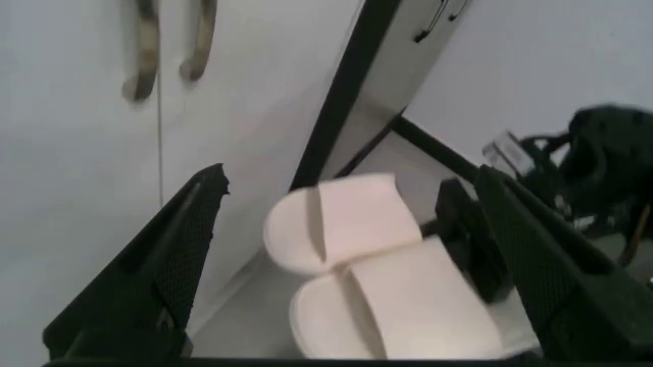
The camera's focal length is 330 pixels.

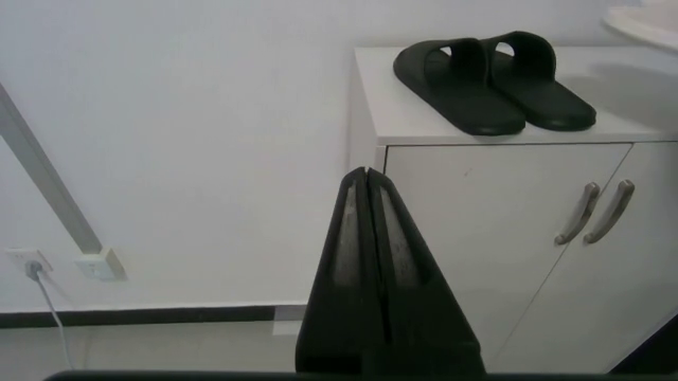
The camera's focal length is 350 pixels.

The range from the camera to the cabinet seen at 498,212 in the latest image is 1 foot.
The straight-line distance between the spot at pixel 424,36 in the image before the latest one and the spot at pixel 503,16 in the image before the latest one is 2 feet.
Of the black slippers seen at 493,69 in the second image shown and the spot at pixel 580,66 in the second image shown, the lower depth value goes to the black slippers seen at 493,69 in the second image shown.
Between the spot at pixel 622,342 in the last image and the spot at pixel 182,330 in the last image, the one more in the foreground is the spot at pixel 622,342 in the last image.
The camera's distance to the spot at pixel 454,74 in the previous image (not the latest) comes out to 5 feet.
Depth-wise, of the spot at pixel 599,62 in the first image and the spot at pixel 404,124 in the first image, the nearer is the spot at pixel 599,62 in the first image.
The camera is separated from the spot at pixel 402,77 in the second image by 1 foot.
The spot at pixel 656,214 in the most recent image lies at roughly 1 foot from the camera.
